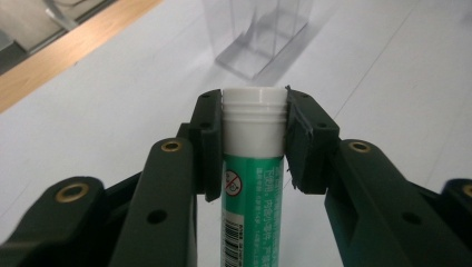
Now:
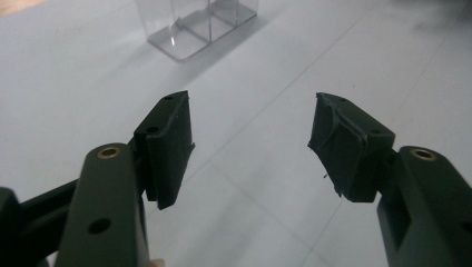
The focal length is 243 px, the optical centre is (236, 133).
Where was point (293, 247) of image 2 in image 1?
hidden
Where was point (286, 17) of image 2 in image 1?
[336, 21]
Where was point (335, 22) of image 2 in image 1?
[385, 21]
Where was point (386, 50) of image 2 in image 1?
[441, 44]
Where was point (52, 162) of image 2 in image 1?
hidden
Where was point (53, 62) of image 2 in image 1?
[141, 92]
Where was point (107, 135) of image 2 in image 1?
hidden
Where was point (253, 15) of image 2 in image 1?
[304, 23]
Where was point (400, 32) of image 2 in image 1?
[453, 23]
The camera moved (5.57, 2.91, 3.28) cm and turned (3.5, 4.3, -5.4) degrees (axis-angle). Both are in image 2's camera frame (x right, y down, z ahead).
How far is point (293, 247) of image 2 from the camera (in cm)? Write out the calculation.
Same point in image 1: hidden, so can't triangulate
Estimated depth: about 15.5 cm
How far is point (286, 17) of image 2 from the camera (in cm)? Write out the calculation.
Same point in image 1: (336, 21)
Lens distortion: small
Corrected for the turn = (336, 21) rotated by (-3.5, -4.3, 5.4) degrees = (322, 50)
Disparity in x = 322 - 286 = 36 px
Pixels from centre = 322 - 236 = 86 px
Depth = (focal length * move right - pixels from centre * move ahead) / disparity = (243 * 5.57 - 86 * 3.28) / 36 = (1353.51 - 282.08) / 36 = 1071.43 / 36 = 29.8 cm
